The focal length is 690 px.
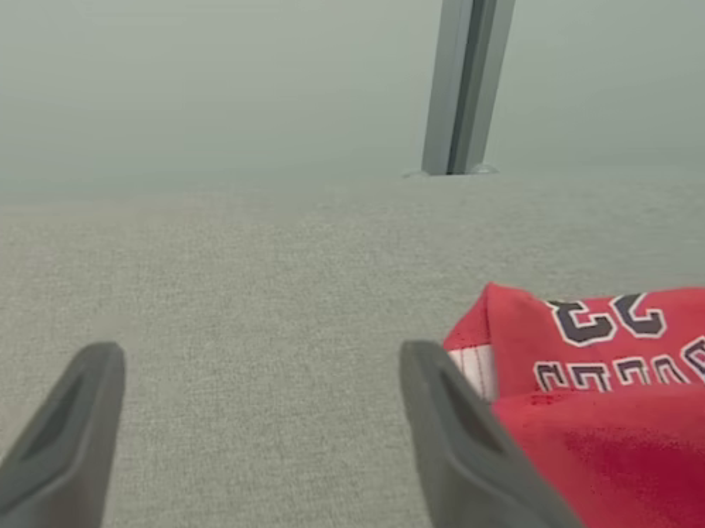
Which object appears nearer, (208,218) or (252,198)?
(208,218)

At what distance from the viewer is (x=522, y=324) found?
0.226 meters

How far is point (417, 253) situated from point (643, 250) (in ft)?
0.357

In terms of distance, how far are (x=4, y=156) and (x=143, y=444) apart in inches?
20.92

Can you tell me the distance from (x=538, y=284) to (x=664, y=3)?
0.524m

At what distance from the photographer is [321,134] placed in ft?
2.338

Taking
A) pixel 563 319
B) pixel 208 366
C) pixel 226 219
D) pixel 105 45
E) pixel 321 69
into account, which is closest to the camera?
pixel 563 319

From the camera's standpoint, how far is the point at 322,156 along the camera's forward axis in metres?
0.725

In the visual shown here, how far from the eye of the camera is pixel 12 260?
1.073ft

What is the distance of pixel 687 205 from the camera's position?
40.8 centimetres

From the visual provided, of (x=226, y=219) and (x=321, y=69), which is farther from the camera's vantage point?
(x=321, y=69)

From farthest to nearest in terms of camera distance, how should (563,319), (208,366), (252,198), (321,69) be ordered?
(321,69)
(252,198)
(208,366)
(563,319)

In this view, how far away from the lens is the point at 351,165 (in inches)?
28.77

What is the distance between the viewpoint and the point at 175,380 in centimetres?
24.9

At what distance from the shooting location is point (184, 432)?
227mm

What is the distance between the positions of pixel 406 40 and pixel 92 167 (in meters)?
0.327

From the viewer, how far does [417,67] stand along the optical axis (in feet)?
2.292

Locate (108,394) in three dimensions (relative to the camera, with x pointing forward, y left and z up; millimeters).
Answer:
(91, 33, -18)

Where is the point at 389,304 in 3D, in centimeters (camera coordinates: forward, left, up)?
(29.9, -1.5, -1.8)

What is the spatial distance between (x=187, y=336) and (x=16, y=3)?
0.462 meters

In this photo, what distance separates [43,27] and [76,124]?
91 millimetres

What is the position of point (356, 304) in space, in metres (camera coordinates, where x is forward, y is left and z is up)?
(0.298, -0.001, -0.018)

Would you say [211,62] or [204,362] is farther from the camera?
[211,62]
